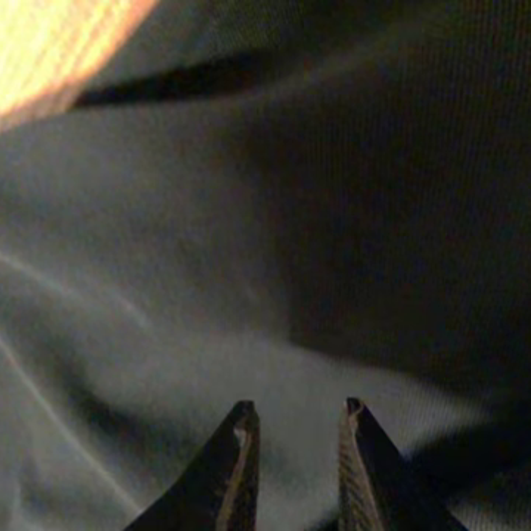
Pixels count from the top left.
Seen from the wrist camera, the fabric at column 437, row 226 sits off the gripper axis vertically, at 1.5 inches up.
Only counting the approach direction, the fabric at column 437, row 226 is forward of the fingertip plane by 0.8 inches.
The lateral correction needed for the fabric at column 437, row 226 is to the right.
